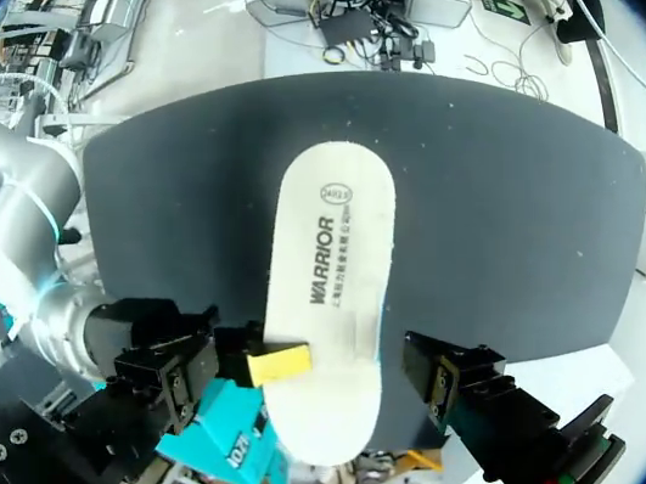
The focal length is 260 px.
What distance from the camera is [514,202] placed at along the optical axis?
25.5 cm

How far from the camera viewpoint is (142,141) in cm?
32.0

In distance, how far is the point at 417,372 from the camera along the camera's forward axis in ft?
0.284

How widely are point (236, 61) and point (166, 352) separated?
4.127 feet

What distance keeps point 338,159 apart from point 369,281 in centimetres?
6.9

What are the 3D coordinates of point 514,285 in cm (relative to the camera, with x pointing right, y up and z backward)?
(26.7, -5.7, -28.2)

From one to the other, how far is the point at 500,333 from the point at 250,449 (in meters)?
0.459

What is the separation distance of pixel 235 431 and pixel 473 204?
46.4 centimetres

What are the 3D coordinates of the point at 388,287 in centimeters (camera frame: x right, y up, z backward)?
(8.3, -5.7, -31.5)

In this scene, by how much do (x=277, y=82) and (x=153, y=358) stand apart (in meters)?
0.309

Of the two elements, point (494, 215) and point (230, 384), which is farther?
point (230, 384)

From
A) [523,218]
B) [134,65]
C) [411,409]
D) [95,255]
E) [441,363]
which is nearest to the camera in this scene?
[441,363]

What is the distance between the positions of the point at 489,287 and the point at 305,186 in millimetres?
292

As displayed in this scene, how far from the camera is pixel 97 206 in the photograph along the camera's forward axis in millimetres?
377

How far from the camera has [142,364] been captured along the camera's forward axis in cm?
5.9

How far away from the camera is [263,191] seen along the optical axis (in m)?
0.308

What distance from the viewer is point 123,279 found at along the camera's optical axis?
1.348 feet

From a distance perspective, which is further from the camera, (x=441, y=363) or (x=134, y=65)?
(x=134, y=65)

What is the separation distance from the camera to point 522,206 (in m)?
0.253

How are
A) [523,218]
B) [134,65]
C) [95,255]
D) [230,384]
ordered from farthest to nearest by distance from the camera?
[134,65]
[95,255]
[230,384]
[523,218]

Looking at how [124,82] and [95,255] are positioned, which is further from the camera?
[124,82]

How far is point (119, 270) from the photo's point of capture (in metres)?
0.406

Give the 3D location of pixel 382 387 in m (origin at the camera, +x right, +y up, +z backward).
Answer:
(0.101, -0.237, -0.367)
